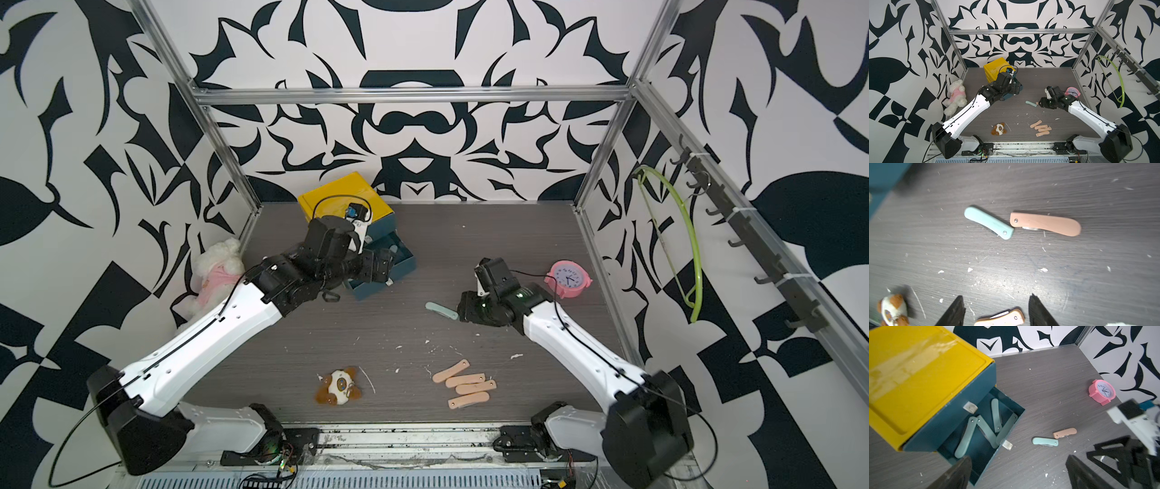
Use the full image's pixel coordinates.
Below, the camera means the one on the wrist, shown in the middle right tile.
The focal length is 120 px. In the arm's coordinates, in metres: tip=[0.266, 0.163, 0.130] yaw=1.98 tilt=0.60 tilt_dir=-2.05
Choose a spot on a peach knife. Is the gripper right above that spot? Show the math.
Peach knife: at (1045, 224)
Going straight down, the gripper lands at: (1028, 264)
Gap right in the image ≈ 0.026 m
Gap up in the image ≈ 0.060 m
Image right, in the arm's axes = (cos(yaw), sin(yaw)) = (cos(1.98), sin(1.98)) = (-0.398, 0.917)
Image up, in the arm's axes = (-sin(yaw), cos(yaw)) = (-0.917, -0.398)
Move = gap right * image right + gap up * image up = 0.026 * (-0.398, 0.917) + 0.060 * (-0.917, -0.398) = (-0.065, 0.000) m
Goal = tip + move = (0.266, 0.163) + (-0.065, 0.000) = (0.201, 0.163) m
Distance to move = sqrt((-0.065)^2 + 0.000^2) = 0.065 m
Lined up (within 0.02 m)? 0.065 >= 0.02, so no
